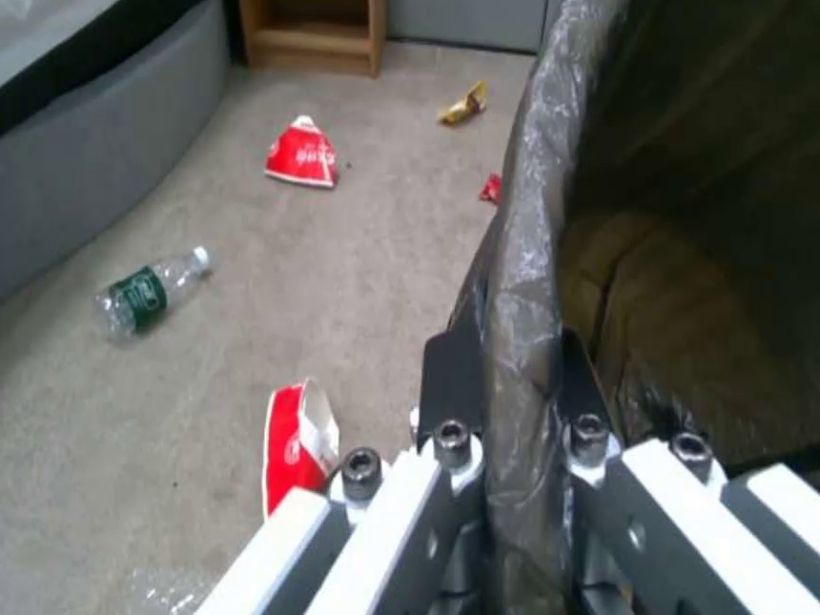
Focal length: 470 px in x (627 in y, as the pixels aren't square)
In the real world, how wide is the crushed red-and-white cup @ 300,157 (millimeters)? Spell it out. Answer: One hundred forty-three millimetres
